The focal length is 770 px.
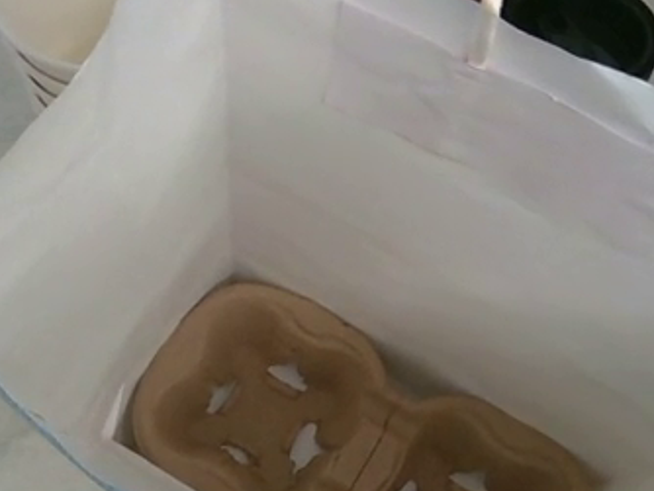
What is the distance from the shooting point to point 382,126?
0.222m

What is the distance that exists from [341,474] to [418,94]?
0.204 m

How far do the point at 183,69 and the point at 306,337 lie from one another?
0.630 ft

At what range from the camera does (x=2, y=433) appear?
37.5 cm

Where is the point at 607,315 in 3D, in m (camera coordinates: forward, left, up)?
(0.248, -0.089, -0.023)

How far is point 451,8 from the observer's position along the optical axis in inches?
6.99

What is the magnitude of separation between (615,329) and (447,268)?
0.195ft

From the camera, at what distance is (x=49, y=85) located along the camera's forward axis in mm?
283

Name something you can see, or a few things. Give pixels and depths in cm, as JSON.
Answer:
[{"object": "brown two-cup carrier", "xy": [361, 464], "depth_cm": 34.8}]

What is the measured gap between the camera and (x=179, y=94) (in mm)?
209

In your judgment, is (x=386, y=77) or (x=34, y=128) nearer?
(x=34, y=128)

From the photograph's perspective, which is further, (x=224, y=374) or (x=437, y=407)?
(x=224, y=374)

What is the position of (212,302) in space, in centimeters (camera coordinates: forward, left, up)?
(36.4, 5.5, -2.7)

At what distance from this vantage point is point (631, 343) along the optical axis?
254 millimetres

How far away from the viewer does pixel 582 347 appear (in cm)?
27.5

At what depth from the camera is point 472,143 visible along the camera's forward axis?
0.683ft

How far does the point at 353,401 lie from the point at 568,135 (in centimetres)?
21.3

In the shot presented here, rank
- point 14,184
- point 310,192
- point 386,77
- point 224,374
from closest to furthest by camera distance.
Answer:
1. point 14,184
2. point 386,77
3. point 310,192
4. point 224,374
